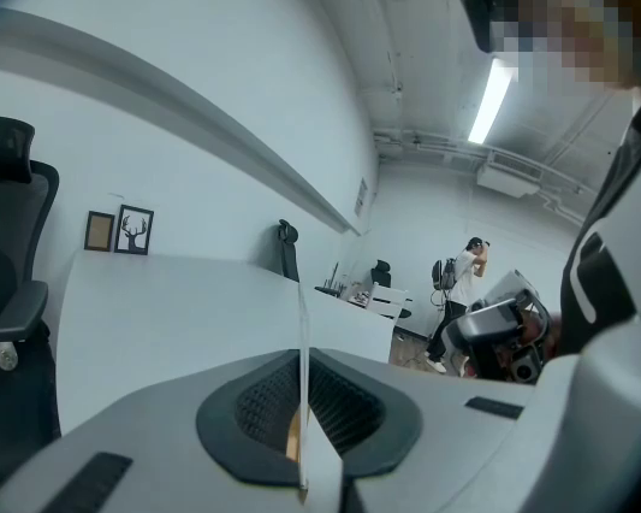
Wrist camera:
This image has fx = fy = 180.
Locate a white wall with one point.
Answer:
(220, 177)
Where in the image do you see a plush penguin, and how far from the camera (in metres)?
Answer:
Not found.
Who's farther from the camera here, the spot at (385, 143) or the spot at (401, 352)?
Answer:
The spot at (385, 143).
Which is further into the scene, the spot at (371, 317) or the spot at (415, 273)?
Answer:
The spot at (415, 273).
